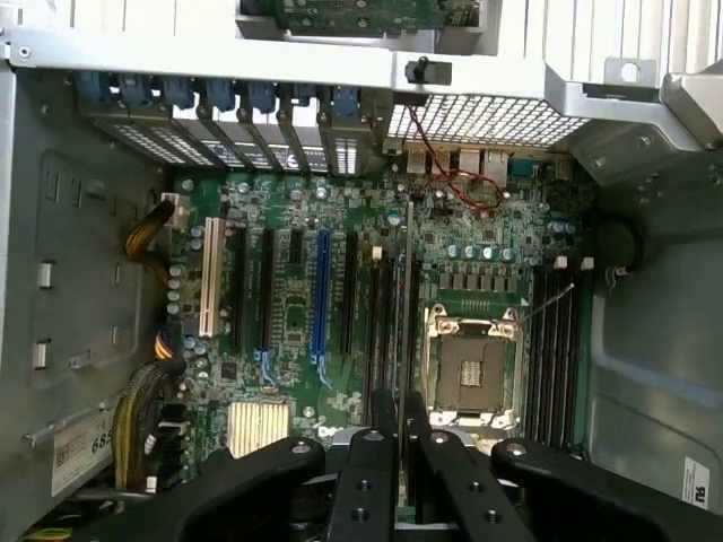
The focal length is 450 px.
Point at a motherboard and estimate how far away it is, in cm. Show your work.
Position in the image: (299, 311)
Endpoints: (166, 324), (533, 311)
Span in pixels = √((533 − 166)² + (324 − 311)²) = 367 px
True span ≈ 27.6 cm
Depth = focal length × true span / span in pixels = 450 × 27.6 / 367 = 33.8 cm
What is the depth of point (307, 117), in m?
0.232
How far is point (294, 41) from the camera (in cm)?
34.4
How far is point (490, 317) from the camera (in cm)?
33.8
